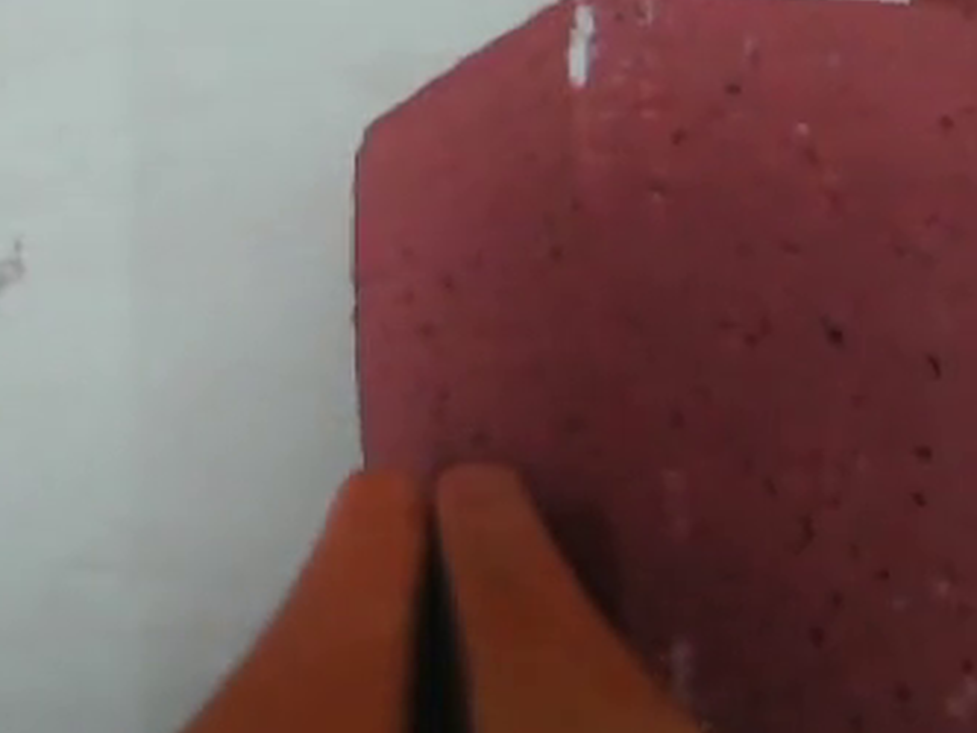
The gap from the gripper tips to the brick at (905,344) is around 46 millimeters.
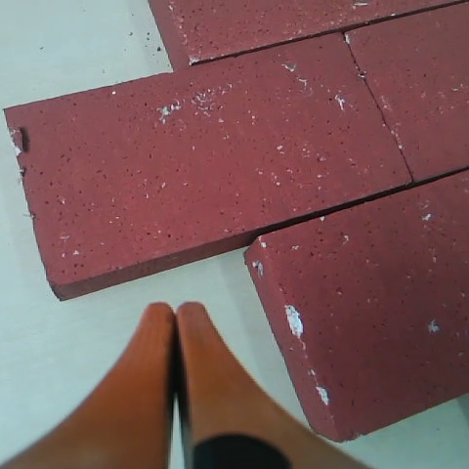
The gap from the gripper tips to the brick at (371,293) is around 199 millimeters.
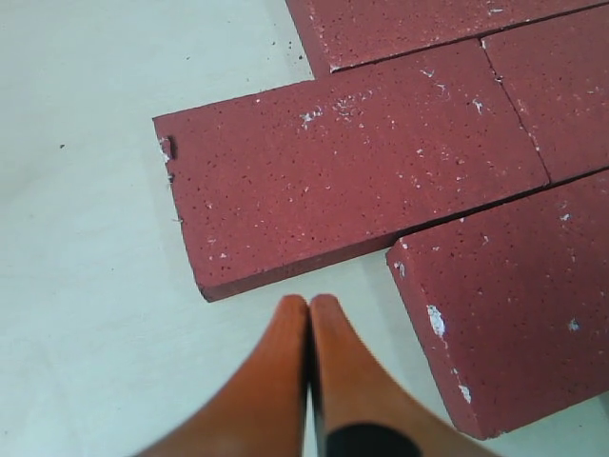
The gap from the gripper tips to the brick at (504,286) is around 200 millimeters.
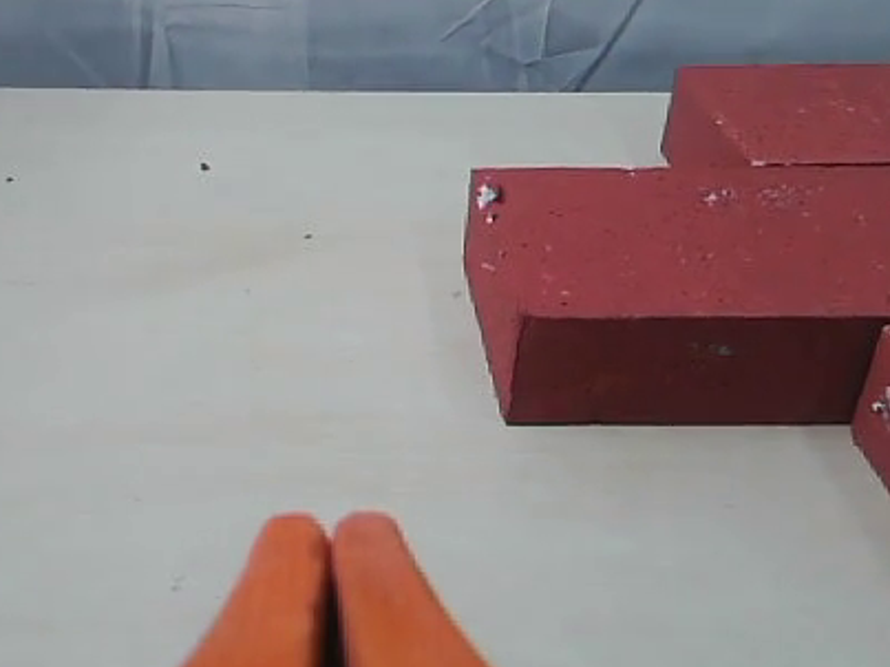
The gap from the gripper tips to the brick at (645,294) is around 301 millimeters.
